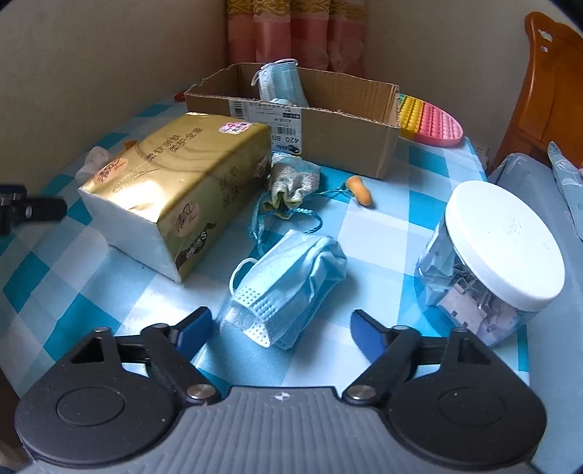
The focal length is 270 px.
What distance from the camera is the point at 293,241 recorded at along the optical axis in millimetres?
154

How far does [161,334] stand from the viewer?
85 millimetres

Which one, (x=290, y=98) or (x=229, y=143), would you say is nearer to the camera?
(x=229, y=143)

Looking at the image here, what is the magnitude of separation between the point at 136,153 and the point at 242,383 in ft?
0.587

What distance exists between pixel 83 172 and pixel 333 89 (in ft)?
1.058

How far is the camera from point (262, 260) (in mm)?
150

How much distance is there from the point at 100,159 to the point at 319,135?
23.9cm

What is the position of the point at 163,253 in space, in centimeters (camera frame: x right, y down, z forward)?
(-7.3, 0.2, 15.4)

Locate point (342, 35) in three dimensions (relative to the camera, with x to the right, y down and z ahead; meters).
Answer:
(0.167, -0.610, 0.576)

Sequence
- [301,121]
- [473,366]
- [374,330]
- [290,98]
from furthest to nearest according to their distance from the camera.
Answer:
[290,98] → [301,121] → [374,330] → [473,366]

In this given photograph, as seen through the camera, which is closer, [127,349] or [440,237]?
[127,349]

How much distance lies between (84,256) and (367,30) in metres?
1.122

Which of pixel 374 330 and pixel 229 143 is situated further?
pixel 229 143

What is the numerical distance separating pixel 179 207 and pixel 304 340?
0.351 feet

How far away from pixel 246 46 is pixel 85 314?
2.099ft

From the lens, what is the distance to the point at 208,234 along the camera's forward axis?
0.186 metres

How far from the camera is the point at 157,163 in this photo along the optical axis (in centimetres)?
16.6

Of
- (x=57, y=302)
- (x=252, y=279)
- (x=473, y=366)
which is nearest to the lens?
(x=473, y=366)

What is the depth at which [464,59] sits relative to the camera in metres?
0.658

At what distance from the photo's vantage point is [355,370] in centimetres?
14.3

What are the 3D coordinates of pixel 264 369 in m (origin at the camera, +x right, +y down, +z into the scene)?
(-0.011, 0.067, 0.144)

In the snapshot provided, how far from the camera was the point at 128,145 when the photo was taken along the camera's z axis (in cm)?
27.0

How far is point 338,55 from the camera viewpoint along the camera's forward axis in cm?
61.2
